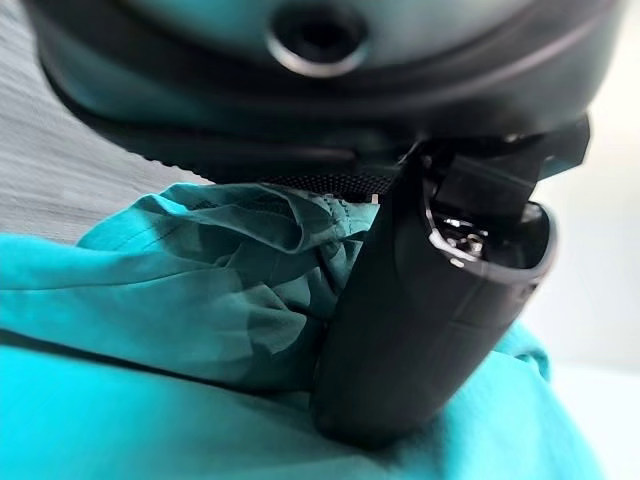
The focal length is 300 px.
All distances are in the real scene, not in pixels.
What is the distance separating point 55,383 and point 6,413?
15 mm

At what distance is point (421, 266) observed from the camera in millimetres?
61

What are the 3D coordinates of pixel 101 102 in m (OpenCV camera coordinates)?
(-0.040, -0.026, 0.052)

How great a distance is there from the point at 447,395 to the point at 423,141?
0.200 ft

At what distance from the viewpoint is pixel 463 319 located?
0.205 feet

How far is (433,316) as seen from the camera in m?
0.063

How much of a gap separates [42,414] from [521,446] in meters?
0.137

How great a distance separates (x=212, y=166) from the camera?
7.4cm

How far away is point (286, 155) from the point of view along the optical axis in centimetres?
6.5

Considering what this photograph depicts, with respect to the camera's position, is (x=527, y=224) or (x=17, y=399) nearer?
(x=527, y=224)

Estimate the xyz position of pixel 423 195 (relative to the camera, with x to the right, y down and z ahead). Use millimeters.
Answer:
(18, -12, 62)

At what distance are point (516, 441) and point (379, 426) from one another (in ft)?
0.126

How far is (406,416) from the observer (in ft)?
0.252

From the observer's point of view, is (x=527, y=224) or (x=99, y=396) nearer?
(x=527, y=224)

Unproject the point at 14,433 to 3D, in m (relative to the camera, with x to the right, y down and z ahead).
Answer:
(-0.092, 0.052, 0.084)

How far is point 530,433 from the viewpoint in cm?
8.5

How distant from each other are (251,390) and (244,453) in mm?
15

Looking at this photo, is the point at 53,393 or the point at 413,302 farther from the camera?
the point at 53,393

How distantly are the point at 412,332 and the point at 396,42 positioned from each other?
2.11 inches

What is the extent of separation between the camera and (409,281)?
63 mm

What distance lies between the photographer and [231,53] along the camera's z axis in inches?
1.71
